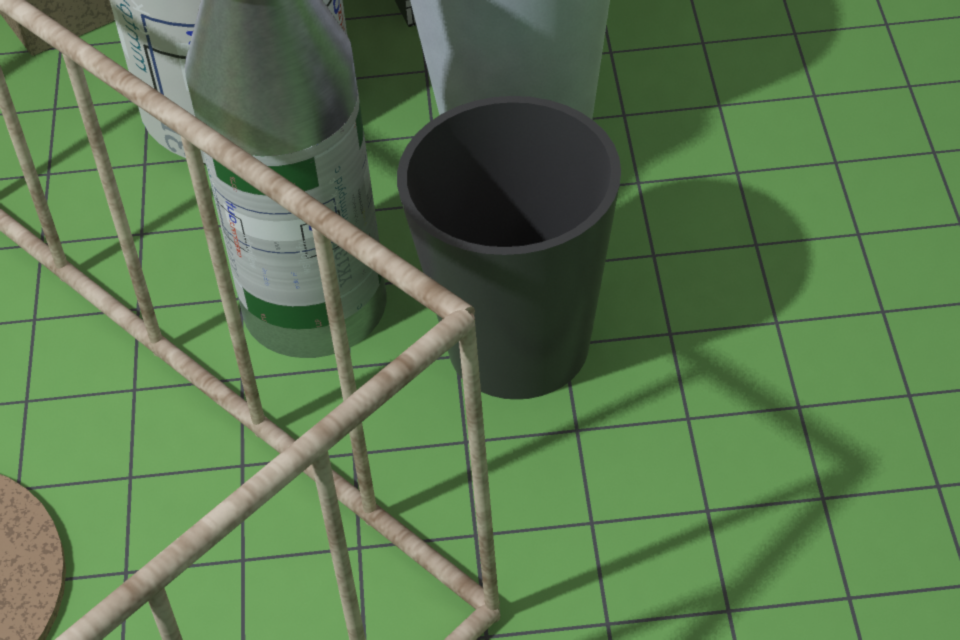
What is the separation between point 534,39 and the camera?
1.912 feet

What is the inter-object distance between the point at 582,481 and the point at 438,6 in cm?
16.1

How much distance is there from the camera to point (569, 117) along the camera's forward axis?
548mm

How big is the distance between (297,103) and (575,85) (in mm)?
133

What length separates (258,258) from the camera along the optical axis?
22.06 inches

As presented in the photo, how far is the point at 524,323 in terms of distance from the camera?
0.54 meters

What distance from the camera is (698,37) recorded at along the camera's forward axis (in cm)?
68.9

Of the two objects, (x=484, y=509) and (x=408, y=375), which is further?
(x=484, y=509)

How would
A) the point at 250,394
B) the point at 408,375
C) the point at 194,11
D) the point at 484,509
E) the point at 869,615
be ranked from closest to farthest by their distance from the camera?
1. the point at 408,375
2. the point at 484,509
3. the point at 869,615
4. the point at 250,394
5. the point at 194,11

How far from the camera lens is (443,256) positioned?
0.52m

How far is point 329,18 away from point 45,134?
0.649 ft

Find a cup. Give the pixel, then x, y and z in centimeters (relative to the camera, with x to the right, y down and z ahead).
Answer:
[514,200], at (1.1, -3.9, 57.8)

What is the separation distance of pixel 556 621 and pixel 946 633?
113 mm

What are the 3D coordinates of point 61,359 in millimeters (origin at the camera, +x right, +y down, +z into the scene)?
(-141, 13, 600)

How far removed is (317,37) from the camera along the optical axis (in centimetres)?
51.0

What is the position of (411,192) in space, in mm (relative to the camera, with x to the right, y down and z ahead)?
(-21, -39, 538)

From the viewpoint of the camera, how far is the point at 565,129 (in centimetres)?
55.2
